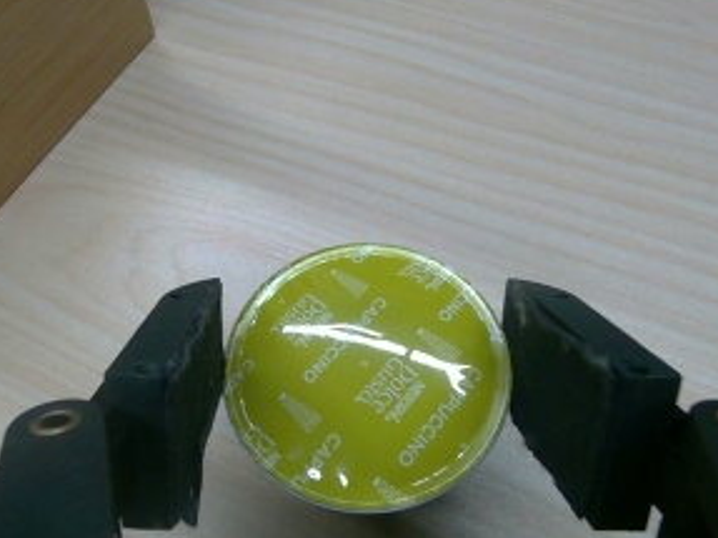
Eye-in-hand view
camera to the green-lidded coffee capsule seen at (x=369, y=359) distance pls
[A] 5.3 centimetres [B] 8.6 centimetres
[B] 8.6 centimetres
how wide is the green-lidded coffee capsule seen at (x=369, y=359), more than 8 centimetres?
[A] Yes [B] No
[B] No
